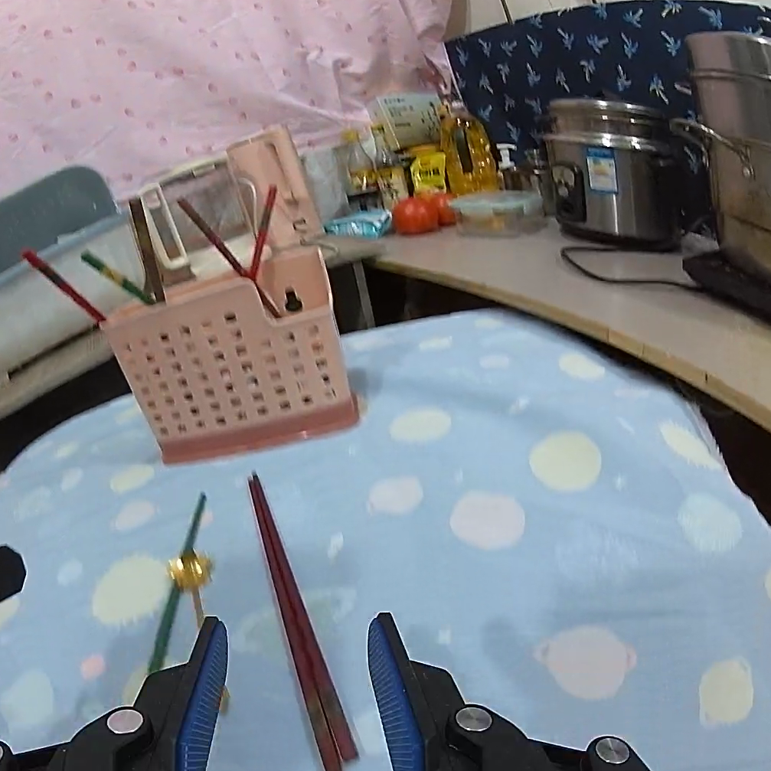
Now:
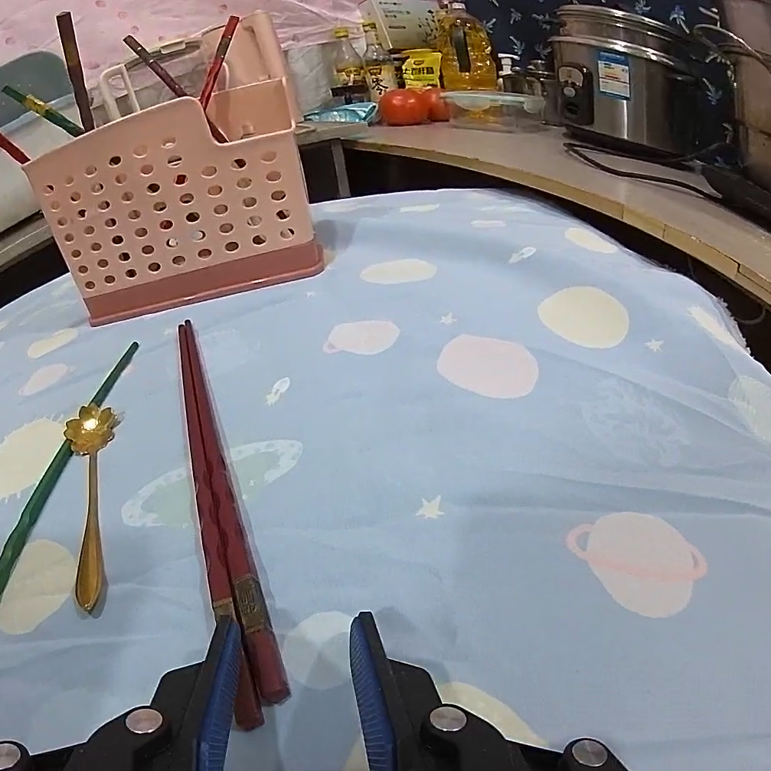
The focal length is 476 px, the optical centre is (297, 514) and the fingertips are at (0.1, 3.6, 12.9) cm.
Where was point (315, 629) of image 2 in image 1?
[373, 719]
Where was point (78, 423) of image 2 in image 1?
[182, 566]
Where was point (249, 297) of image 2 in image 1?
[301, 450]
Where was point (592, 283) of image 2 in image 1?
[575, 427]
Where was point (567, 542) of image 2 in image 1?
[535, 653]
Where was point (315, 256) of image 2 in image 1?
[352, 409]
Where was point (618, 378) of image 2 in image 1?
[585, 519]
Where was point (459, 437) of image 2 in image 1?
[465, 583]
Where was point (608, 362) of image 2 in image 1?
[580, 503]
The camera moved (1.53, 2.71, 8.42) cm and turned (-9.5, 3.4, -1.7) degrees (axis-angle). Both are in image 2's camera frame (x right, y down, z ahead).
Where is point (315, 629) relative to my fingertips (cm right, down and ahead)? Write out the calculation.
Same point in image 1: (373, 719)
Lens distortion: too large to triangulate
Depth ≈ 13.5 cm
Right of the camera = (x − centre x) × depth ÷ focal length = (315 − 297) × 13.5 ÷ 476 = 0.5 cm
Down from the camera = (y − centre y) × depth ÷ focal length = (629 − 514) × 13.5 ÷ 476 = 3.3 cm
From the fingertips = (right, down, depth) − fingertips = (0.5, 3.3, 13.5) − (0.1, 3.6, 12.9) = (0.4, -0.3, 0.6) cm
Between the fingers? maybe
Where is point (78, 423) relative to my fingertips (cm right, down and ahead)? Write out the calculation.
Same point in image 1: (182, 566)
Lens distortion: too large to triangulate
Depth ≈ 21.4 cm
Right of the camera ≈ -10.8 cm
Down from the camera ≈ -4.5 cm
From the fingertips = (right, down, depth) − fingertips = (-10.8, -4.5, 21.4) − (0.1, 3.6, 12.9) = (-10.9, -8.1, 8.5) cm
Between the fingers? no
